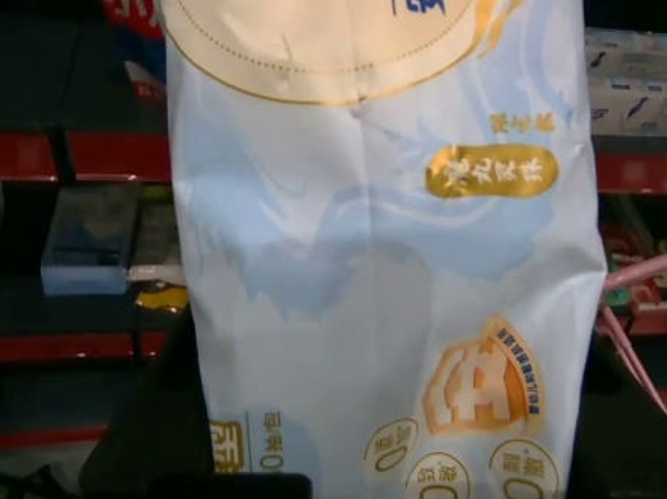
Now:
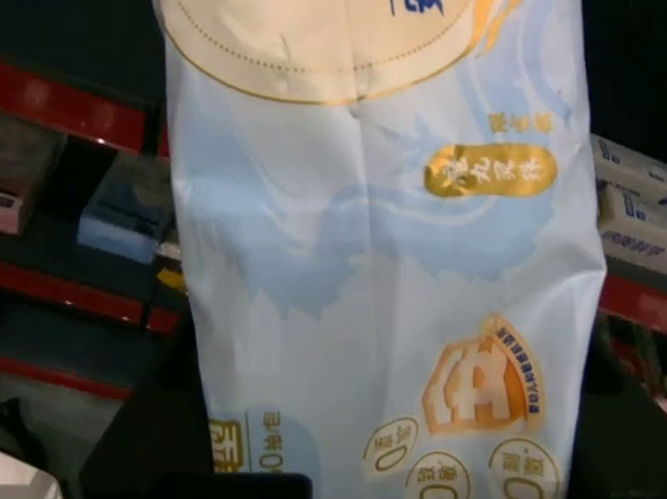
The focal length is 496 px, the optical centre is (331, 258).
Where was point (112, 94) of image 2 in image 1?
[6, 126]
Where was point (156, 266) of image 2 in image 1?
[132, 293]
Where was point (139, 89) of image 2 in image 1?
[32, 113]
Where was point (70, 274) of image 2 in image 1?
[49, 327]
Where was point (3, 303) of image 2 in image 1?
[2, 379]
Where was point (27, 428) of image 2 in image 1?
[65, 490]
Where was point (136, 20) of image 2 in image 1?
[10, 46]
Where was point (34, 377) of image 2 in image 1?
[56, 440]
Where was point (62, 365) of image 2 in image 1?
[80, 420]
